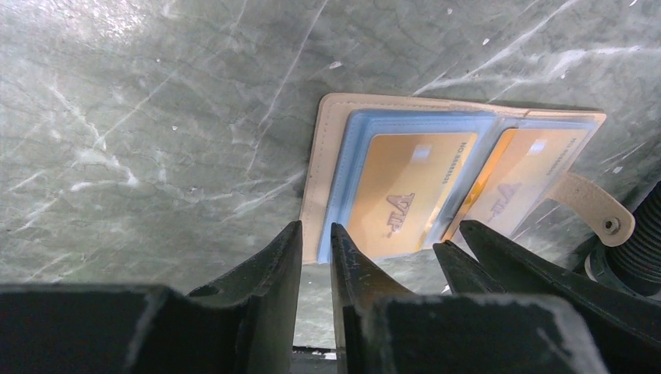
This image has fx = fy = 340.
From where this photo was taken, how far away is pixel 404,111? roughly 5.6 inches
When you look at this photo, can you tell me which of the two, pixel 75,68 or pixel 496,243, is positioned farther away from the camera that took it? pixel 496,243
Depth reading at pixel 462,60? roughly 5.4 inches
